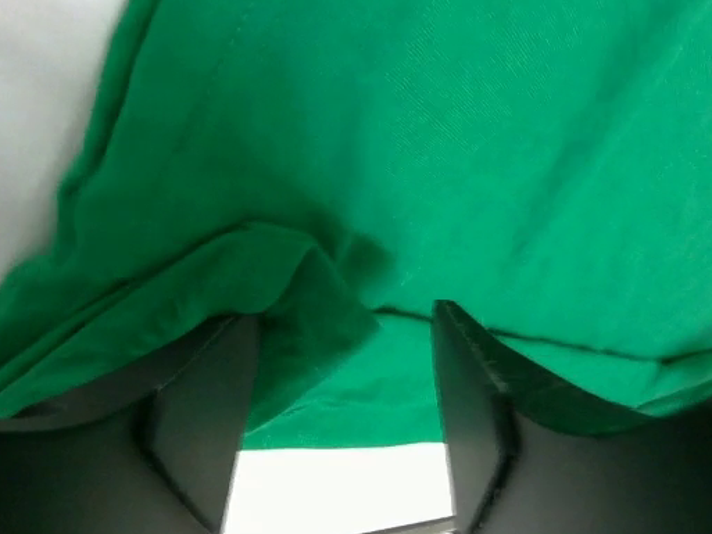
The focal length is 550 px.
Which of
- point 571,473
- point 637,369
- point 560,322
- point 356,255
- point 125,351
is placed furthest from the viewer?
point 637,369

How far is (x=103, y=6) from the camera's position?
84 mm

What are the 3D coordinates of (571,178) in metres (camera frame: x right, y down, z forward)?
(0.070, -0.029, 0.175)

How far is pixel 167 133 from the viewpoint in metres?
0.10

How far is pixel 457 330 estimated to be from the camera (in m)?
0.12

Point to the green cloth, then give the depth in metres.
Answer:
(485, 92), 0.133 metres

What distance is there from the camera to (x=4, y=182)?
99mm

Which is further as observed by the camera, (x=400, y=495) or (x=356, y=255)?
(x=400, y=495)

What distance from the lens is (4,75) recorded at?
0.09 metres

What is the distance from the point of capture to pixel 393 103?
122mm

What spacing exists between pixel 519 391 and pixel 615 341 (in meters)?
0.26

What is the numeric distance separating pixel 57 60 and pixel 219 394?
67mm

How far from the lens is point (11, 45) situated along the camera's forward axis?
0.08 m

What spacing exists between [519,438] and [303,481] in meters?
0.24

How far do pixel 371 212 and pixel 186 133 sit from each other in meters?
0.06

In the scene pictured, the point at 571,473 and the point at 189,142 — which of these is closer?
the point at 571,473

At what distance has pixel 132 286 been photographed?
0.12 meters

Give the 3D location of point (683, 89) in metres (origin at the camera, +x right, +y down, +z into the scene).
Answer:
(0.103, -0.056, 0.166)
